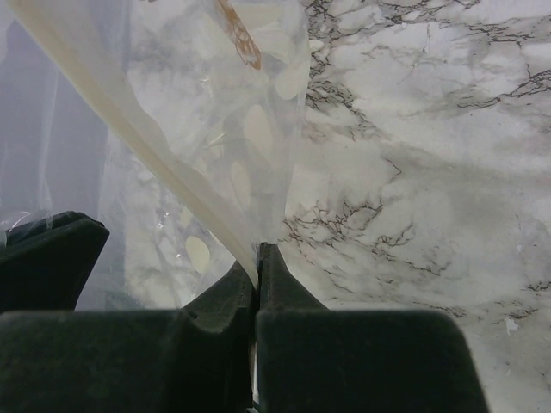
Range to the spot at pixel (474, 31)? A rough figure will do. approximately 0.19 meters
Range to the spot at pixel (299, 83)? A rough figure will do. approximately 0.27 meters
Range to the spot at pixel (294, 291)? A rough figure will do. approximately 0.09 meters
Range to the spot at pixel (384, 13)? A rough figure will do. approximately 0.22 meters
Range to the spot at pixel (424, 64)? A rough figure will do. approximately 0.21 meters
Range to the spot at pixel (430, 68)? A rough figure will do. approximately 0.20 meters
